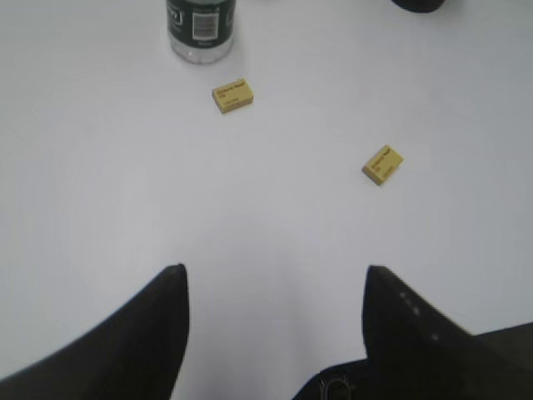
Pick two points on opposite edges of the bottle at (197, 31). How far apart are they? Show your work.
Physical size ≈ 5.4 cm
Opposite edges: (168, 31), (232, 31)
Apparent size = 232 - 168 = 64 px
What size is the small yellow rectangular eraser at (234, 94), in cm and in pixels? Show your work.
Physical size ≈ 3.3 cm
Opposite edges: (216, 102), (250, 89)
Apparent size = sqrt((250 - 216)^2 + (102 - 89)^2) = 36 px
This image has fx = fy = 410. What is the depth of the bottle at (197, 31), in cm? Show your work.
Depth = focal length * physical size / apparent size = 410 * 5.4 / 64 = 34.6 cm
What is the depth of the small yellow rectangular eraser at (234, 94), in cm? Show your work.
Depth = focal length * physical size / apparent size = 410 * 3.3 / 36 = 37.6 cm
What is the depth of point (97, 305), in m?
0.289
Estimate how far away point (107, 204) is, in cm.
31.7
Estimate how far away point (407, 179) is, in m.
0.373
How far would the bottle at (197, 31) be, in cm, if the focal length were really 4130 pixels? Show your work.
Depth = focal length * physical size / apparent size = 4130 * 5.4 / 64 = 348.5 cm
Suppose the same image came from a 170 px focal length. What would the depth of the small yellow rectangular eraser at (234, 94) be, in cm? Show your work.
Depth = focal length * physical size / apparent size = 170 * 3.3 / 36 = 15.6 cm
